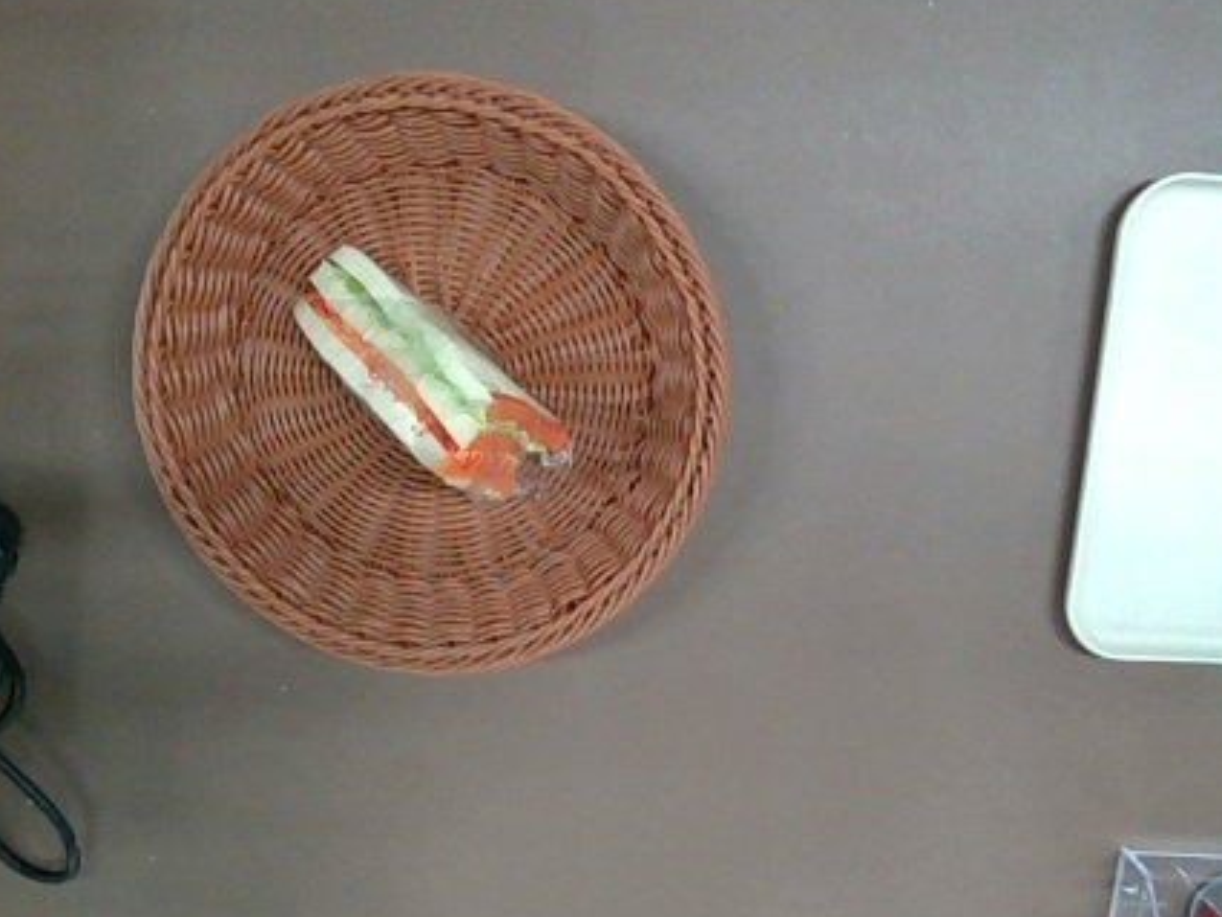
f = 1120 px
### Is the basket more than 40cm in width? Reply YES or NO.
NO

